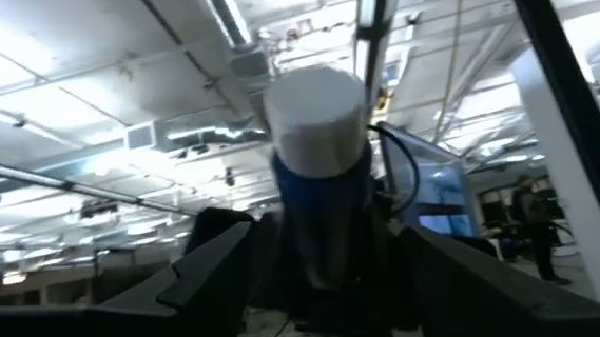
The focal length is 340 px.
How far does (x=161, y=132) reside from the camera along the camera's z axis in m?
3.47

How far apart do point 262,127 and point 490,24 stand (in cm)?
256.5

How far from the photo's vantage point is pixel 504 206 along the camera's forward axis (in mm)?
4402

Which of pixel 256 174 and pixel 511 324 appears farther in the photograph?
pixel 256 174

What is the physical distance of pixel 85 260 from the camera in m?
4.63

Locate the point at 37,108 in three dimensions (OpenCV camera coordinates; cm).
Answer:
(-232.5, -52.8, 300.2)

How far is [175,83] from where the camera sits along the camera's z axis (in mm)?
3185

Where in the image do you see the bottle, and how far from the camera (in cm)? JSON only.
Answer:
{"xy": [323, 217], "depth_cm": 11.4}

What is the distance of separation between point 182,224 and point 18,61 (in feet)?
9.68

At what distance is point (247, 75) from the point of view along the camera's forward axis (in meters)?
2.83

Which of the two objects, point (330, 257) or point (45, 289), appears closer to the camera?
point (330, 257)

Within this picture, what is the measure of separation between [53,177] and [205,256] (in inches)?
165.27

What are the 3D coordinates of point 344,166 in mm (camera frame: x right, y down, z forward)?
(13, 0, 100)

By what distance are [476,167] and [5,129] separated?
5.64 metres

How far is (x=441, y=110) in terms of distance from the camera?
465.1cm

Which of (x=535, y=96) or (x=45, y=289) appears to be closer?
(x=535, y=96)

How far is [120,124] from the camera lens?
11.524 feet

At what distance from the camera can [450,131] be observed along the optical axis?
16.533 ft
